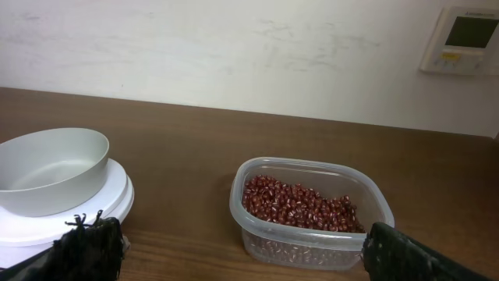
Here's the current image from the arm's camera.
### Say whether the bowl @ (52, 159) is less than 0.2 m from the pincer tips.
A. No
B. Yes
A

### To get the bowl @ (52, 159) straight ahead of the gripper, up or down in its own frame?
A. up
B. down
B

